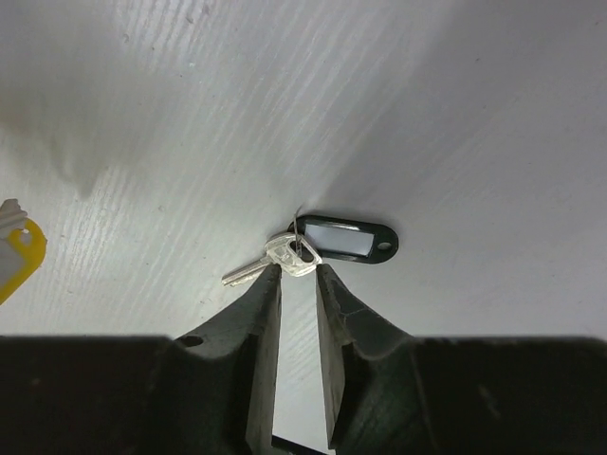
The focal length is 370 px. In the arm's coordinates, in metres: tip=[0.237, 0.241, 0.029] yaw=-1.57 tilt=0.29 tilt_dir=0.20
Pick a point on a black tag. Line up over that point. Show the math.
Black tag: pixel (346, 239)
Where the gripper would land: (301, 241)
Offset right in the picture ≈ 0.020 m
Offset up in the picture ≈ 0.001 m
Picture right, in the arm's axes = (cos(yaw), sin(yaw)) = (cos(-1.57), sin(-1.57)) = (0.001, -1.000)
Picture up, in the arm's axes = (-sin(yaw), cos(yaw)) = (1.000, 0.001)
Move = offset right · picture right + offset up · picture up = 0.020 · (0.001, -1.000) + 0.001 · (1.000, 0.001) = (0.001, -0.020) m
Goal = tip + move = (0.237, 0.241) + (0.001, -0.020) = (0.238, 0.221) m
Distance to move = √(0.001² + (-0.020)²) = 0.02002 m
Lined up before the move (within 0.02 m)? 0.02002 ≥ 0.02, so no
